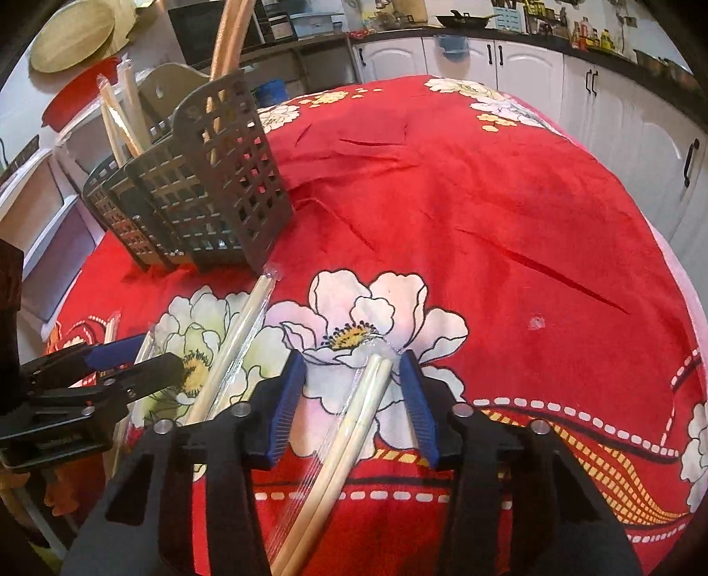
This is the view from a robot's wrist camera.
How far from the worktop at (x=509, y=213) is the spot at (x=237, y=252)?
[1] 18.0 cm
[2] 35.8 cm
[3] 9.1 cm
1
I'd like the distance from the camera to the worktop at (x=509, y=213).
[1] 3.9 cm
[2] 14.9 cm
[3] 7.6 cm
2
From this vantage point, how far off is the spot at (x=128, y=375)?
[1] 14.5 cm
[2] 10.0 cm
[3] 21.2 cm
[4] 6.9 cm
2
